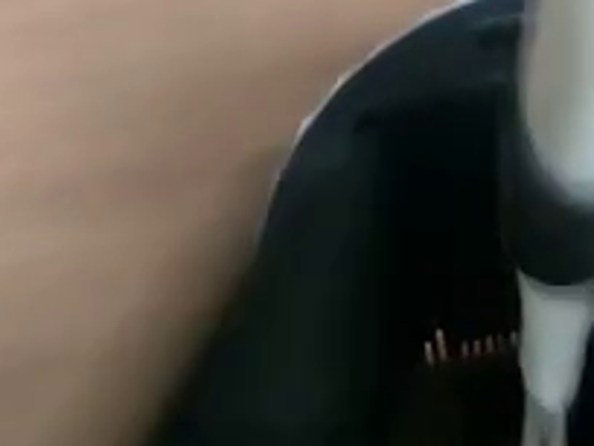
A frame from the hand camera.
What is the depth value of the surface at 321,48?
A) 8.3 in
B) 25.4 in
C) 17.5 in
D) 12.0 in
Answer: C)
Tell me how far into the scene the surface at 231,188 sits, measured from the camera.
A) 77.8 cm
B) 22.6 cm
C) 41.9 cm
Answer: C)
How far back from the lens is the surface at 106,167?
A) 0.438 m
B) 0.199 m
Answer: A)
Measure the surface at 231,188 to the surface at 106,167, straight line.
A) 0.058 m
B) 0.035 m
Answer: A)
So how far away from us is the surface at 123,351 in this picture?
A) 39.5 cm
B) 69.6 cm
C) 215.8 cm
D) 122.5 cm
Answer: A)
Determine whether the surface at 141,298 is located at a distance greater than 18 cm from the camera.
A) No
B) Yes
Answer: B)
